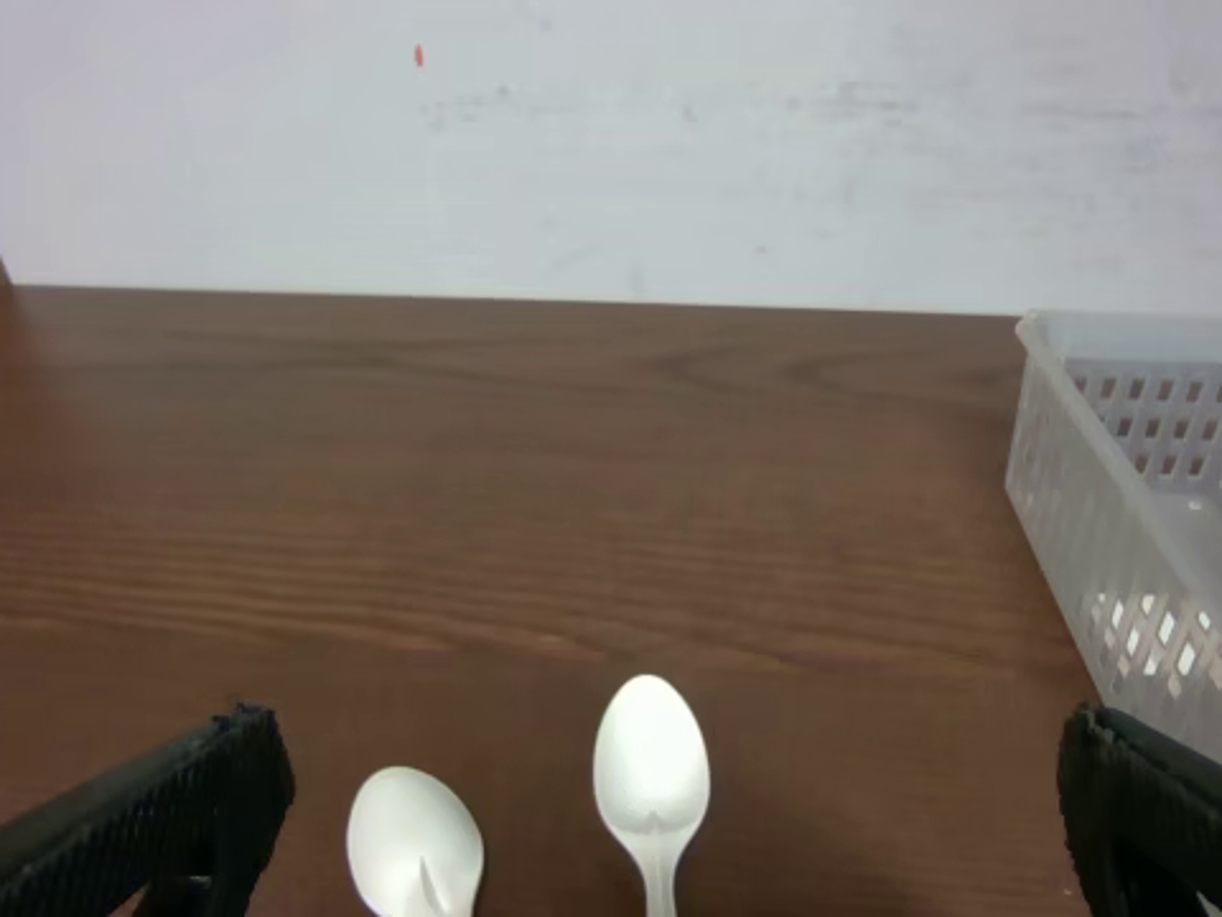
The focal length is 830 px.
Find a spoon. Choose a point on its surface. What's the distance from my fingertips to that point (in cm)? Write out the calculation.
Where the fingertips would meet: at (655, 753), depth ≈ 9.5 cm
Spoon: at (647, 742), depth ≈ 27.3 cm
Forward = object depth - fingertip depth = 27.3 - 9.5 = 17.8 cm
Right of the fingertips ≈ -0.4 cm
Down from the fingertips ≈ 5.9 cm
Distance = √(forward² + right² + down²) = √(17.8² + (-0.4)² + 5.9²) = 18.8 cm
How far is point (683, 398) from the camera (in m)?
0.49
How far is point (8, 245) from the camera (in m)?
0.61
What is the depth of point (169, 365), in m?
0.52
